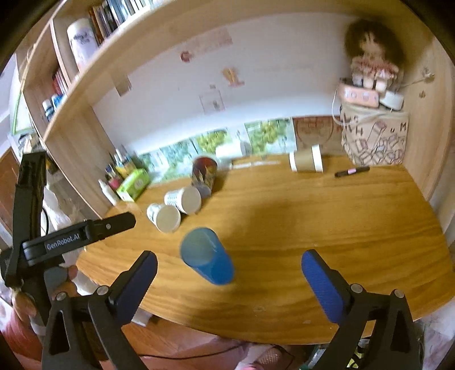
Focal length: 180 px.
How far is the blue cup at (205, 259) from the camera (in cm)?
25.4
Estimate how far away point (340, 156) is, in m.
0.432
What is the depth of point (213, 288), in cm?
29.3
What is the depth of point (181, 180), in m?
0.601
